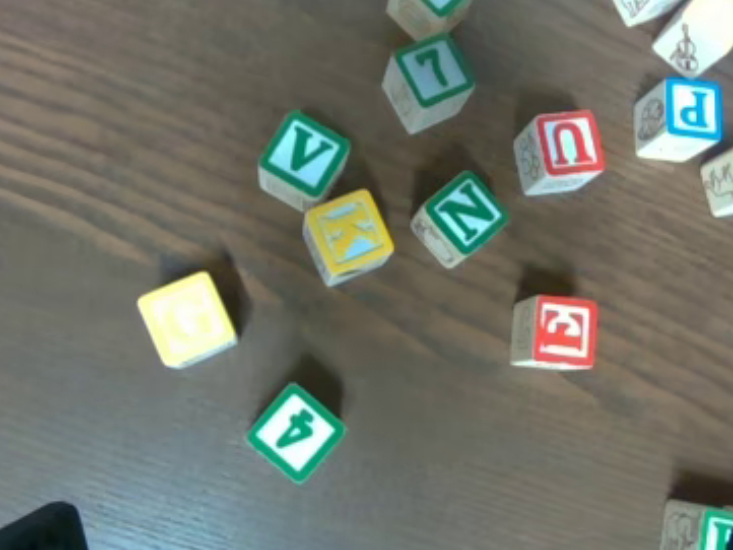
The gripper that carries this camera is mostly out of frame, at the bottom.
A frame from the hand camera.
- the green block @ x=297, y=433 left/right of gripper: Left.
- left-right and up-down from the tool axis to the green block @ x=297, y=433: Left 4 centimetres; down 9 centimetres.
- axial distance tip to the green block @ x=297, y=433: 15 centimetres.
